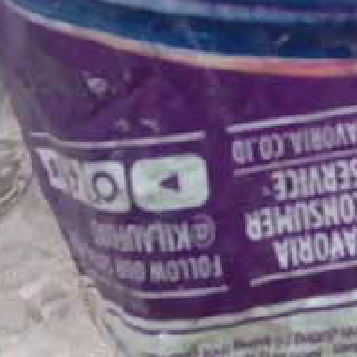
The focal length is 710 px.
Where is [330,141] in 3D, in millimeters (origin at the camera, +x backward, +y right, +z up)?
(-48, 11, 3)

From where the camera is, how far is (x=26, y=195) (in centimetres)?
53.9

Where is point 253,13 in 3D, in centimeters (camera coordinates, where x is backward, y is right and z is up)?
(-4.5, 0.5, 1.1)

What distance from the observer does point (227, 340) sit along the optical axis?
0.054 m

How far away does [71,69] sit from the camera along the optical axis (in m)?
0.048

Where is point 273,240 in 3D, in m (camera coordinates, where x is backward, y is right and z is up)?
(-0.050, 0.007, -0.004)

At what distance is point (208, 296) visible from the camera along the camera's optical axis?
52 millimetres

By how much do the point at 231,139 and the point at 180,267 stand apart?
0.033ft

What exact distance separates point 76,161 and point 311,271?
1.8cm

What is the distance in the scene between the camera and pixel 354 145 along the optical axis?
48 millimetres

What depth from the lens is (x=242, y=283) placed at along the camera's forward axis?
52 millimetres

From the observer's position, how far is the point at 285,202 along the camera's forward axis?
4.9 centimetres

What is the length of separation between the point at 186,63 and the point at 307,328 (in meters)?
0.022

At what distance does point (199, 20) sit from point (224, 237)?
0.015 m

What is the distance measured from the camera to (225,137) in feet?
0.157

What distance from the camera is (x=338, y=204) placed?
5.0 cm
